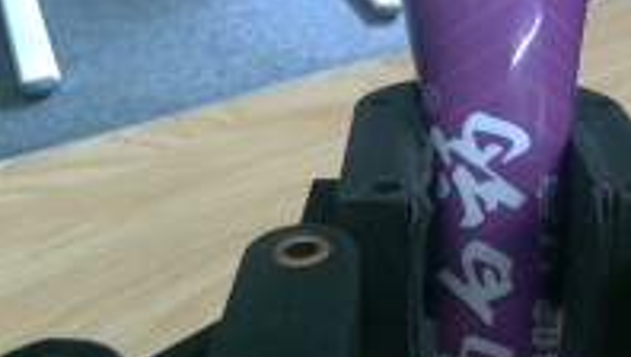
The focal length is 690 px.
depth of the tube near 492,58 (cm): 8.1
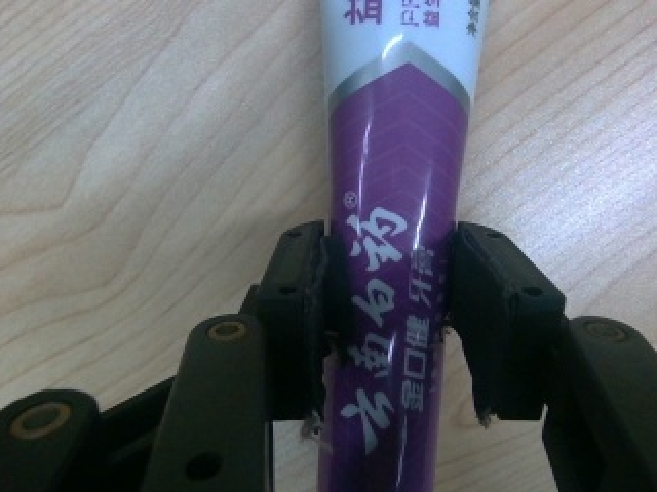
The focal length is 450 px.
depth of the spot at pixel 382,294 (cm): 8.2
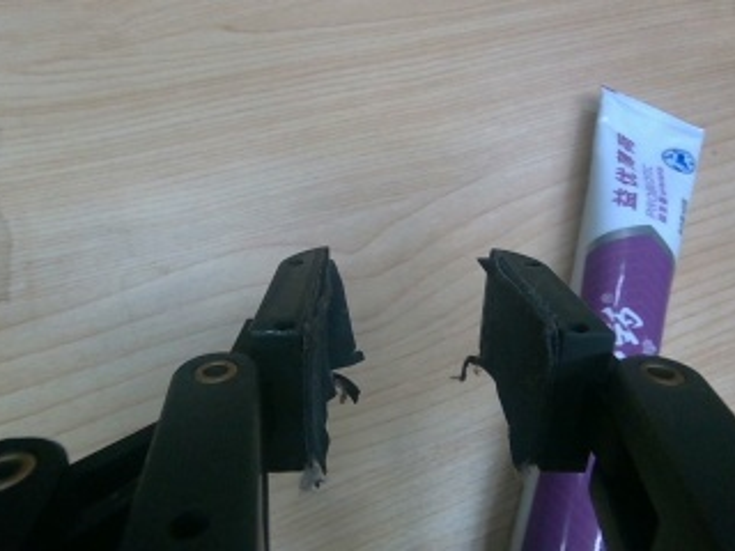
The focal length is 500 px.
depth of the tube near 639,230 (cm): 16.9
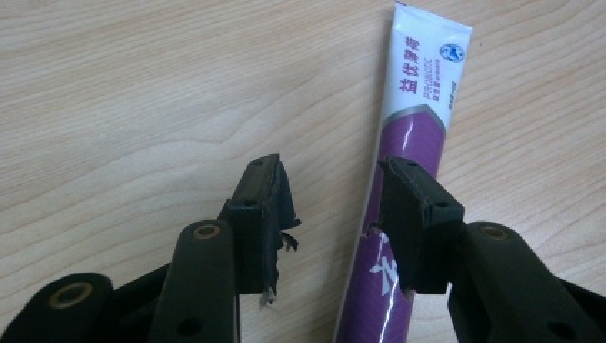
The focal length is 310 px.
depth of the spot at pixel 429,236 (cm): 7.3
